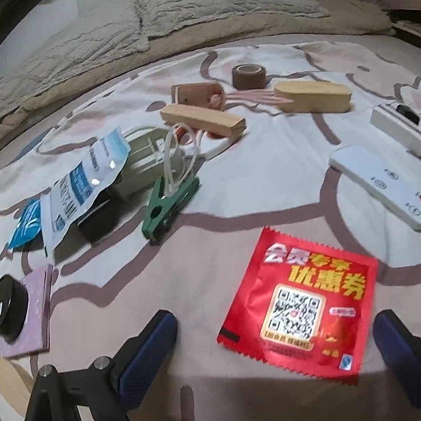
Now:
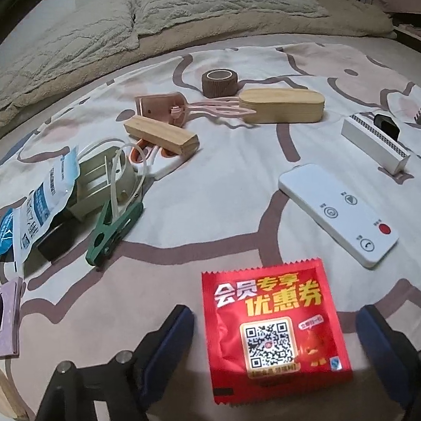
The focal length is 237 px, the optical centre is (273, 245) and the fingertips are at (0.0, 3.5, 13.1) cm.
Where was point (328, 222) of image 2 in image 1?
[380, 192]
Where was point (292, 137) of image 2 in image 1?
[328, 124]
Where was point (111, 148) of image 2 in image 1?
[154, 131]
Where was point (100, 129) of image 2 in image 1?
[131, 119]
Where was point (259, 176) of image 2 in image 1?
[310, 155]
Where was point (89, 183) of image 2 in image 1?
[133, 164]
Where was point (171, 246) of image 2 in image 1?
[237, 215]
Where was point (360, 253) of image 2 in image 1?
[411, 216]
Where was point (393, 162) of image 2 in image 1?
[420, 145]
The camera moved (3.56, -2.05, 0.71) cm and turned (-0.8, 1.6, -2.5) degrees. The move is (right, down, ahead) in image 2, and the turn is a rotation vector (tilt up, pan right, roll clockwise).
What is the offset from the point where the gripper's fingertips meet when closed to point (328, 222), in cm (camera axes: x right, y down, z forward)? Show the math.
In image 1: (380, 192)
Lens distortion: too large to triangulate
Estimated depth ~ 13.5 cm
Right of the camera = (x - centre x) * depth / focal length = (328 - 273) * 13.5 / 237 = 3.1 cm
Down from the camera = (y - centre y) * depth / focal length = (222 - 245) * 13.5 / 237 = -1.3 cm
Offset = (right, down, depth) - fingertips = (3.1, -1.3, 13.5) - (0.0, 3.5, 13.1) = (3.1, -4.8, 0.4) cm
Between the fingers? no
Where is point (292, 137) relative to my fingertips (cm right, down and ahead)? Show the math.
In image 1: (328, 124)
Lens distortion: too large to triangulate
Estimated depth ~ 19.1 cm
Right of the camera ~ 1.7 cm
Down from the camera ~ -9.5 cm
Offset = (right, down, depth) - fingertips = (1.7, -9.5, 19.1) - (0.0, 3.5, 13.1) = (1.7, -13.0, 6.0) cm
Between the fingers? no
